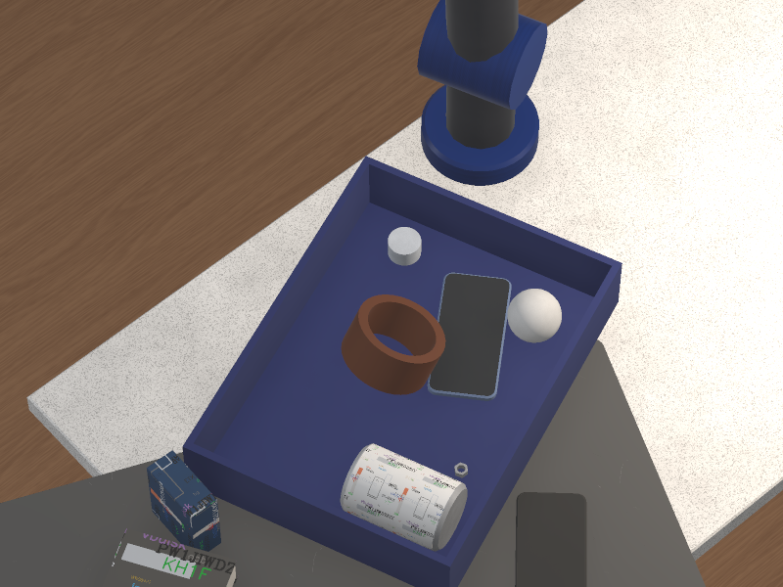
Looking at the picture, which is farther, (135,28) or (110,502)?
(135,28)

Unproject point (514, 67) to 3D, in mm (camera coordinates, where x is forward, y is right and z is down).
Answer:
(3415, 127, -233)

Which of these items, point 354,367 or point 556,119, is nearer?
point 354,367

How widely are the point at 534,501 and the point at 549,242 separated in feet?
0.926

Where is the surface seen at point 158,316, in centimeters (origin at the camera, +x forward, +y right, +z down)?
(348.8, -24.6, 2.4)

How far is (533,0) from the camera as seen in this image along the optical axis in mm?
4909

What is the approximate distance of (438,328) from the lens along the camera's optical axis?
3422 millimetres

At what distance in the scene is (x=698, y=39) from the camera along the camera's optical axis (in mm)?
3684

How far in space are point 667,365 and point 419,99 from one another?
1426 mm

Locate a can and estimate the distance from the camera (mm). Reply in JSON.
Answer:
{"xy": [403, 497], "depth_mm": 3285}

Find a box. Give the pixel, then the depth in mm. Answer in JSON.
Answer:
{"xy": [183, 503], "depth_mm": 3262}

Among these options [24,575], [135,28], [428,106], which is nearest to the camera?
[24,575]

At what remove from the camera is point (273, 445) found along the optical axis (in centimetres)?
339.9

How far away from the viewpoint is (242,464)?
3387 mm

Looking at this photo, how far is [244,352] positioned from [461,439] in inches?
9.50

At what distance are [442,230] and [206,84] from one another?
135.3 centimetres

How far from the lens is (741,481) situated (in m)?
3.378

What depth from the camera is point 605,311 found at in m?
3.451

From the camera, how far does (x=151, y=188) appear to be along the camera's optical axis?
4728mm
